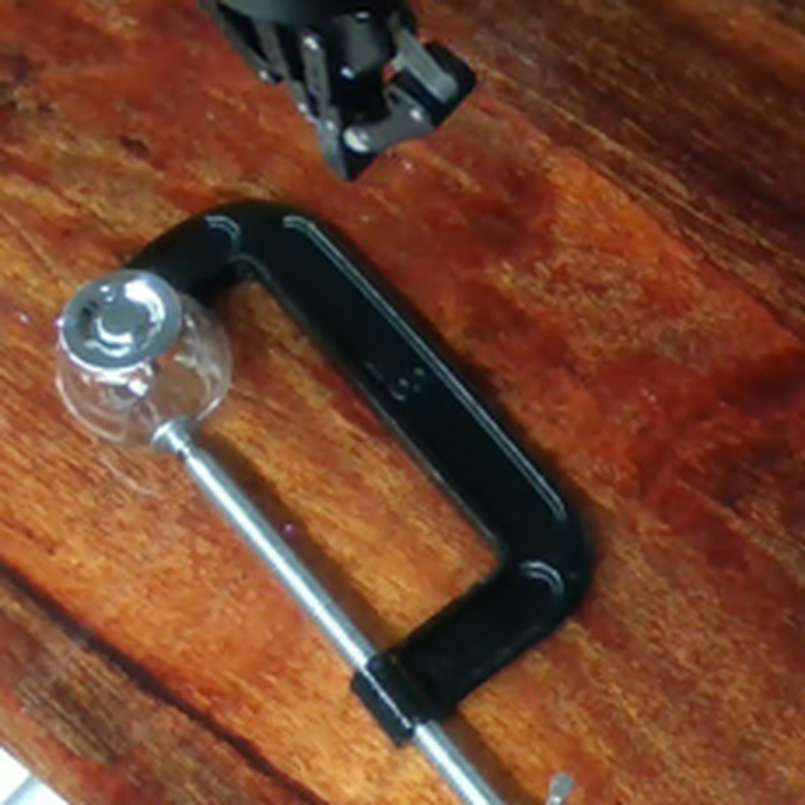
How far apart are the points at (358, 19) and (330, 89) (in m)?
0.043
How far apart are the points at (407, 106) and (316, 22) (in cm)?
4.2
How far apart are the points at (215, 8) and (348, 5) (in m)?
0.091
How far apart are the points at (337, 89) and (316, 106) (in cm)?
3.5
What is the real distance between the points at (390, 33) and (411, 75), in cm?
2.2
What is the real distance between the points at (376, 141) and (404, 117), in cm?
3.1
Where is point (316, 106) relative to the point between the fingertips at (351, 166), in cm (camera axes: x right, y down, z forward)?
-0.6, -2.1, -3.9
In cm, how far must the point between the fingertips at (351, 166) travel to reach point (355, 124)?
4.8
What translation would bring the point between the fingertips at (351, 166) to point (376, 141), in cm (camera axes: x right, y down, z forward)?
1.9, -0.6, -5.6
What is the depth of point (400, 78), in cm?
57.0
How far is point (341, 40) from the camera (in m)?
0.560
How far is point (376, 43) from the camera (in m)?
0.550
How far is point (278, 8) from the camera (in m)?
0.524
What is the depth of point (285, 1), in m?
0.521
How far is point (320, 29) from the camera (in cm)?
55.6
